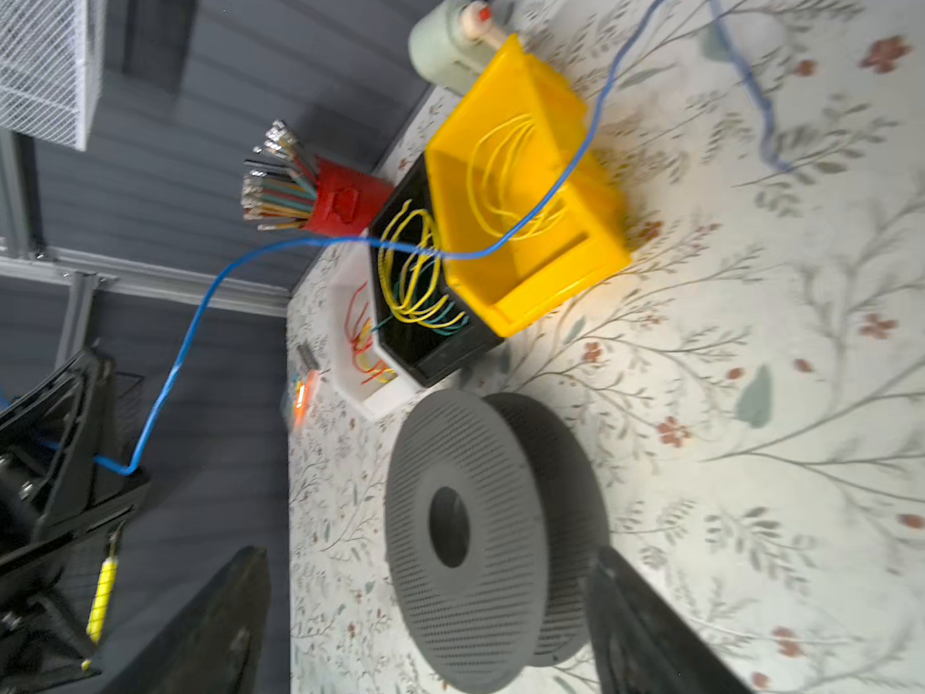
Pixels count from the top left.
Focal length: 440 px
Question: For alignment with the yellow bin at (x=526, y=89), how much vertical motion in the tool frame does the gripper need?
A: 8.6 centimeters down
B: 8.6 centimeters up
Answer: B

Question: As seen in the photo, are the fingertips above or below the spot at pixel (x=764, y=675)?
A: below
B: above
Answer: B

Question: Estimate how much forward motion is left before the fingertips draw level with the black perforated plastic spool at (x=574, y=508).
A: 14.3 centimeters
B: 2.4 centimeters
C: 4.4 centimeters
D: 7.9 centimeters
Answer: A

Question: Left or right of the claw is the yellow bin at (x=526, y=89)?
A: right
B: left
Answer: A

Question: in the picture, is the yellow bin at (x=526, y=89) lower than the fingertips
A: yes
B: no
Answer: B

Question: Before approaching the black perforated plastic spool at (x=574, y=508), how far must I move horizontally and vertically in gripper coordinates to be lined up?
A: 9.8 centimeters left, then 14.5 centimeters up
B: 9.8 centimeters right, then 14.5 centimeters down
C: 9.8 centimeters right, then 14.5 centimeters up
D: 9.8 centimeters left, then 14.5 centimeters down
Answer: B

